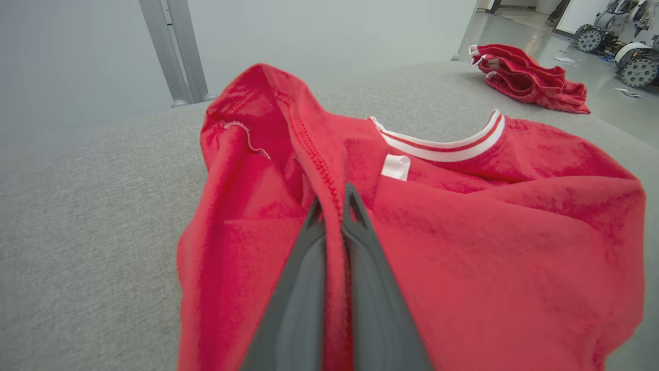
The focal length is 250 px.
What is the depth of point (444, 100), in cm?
34.9
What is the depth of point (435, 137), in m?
0.27
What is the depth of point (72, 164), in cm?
20.1
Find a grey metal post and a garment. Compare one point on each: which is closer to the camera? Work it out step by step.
Grey metal post: at (181, 96), depth ~ 55.2 cm
Garment: at (534, 84), depth ~ 35.0 cm
Compare the depths: 35.0 < 55.2
Closer: garment
